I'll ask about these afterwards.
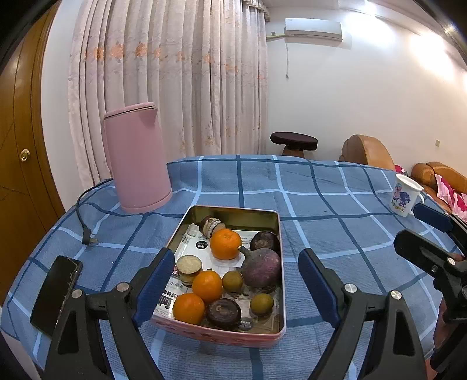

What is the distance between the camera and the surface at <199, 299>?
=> about 6.7in
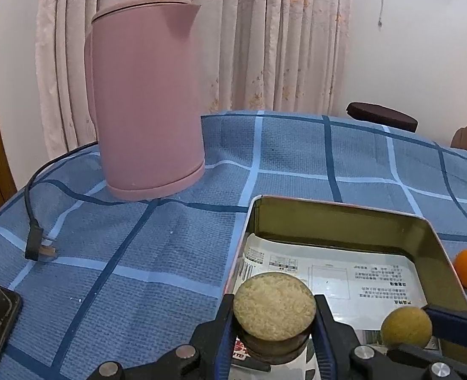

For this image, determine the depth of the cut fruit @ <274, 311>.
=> about 3.6in
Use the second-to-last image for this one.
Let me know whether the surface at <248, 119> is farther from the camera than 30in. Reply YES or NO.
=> YES
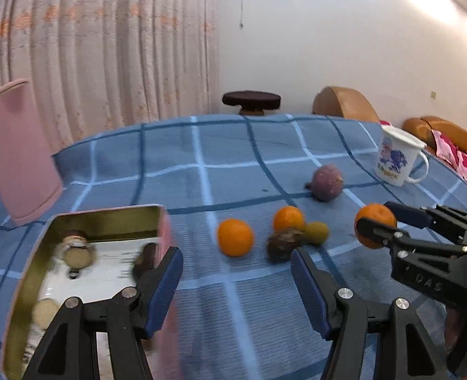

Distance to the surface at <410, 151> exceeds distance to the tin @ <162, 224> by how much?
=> about 3.9in
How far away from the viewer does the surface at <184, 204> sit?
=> about 10.6in
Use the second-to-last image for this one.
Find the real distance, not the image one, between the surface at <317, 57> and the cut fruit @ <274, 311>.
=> about 86.8in
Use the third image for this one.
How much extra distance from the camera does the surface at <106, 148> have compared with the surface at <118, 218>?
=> about 5.7in
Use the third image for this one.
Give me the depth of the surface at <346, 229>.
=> about 9.1in
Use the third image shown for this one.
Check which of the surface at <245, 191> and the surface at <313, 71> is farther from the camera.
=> the surface at <313, 71>
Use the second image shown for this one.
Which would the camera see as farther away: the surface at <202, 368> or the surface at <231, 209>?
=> the surface at <231, 209>
